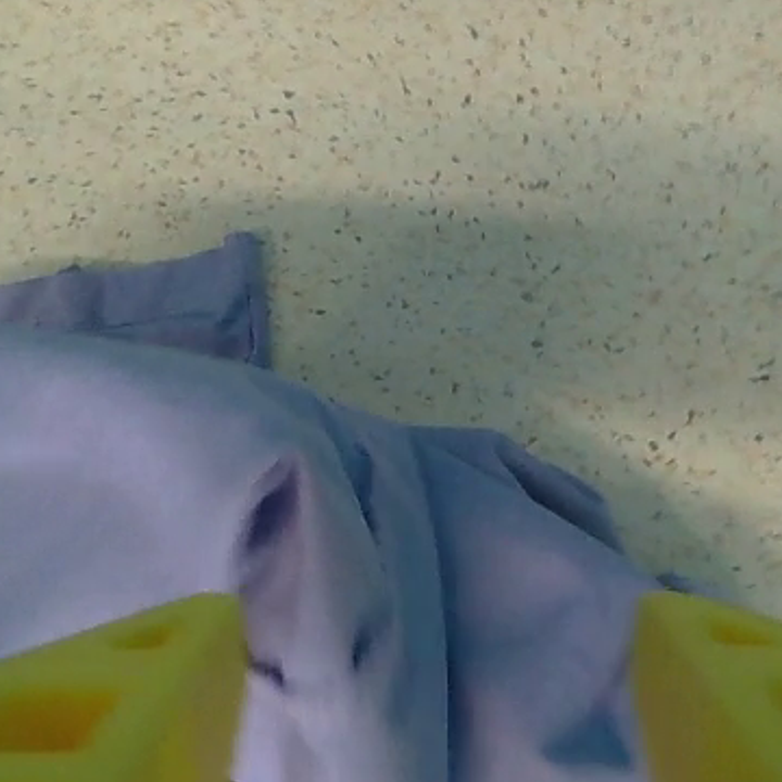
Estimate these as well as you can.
claw alignment to the fabric seen at x=394, y=702 (cm; use signs: + is right and up) = [-0.8, -8.1]
camera depth of the fabric seen at x=394, y=702 (cm) = 18.1
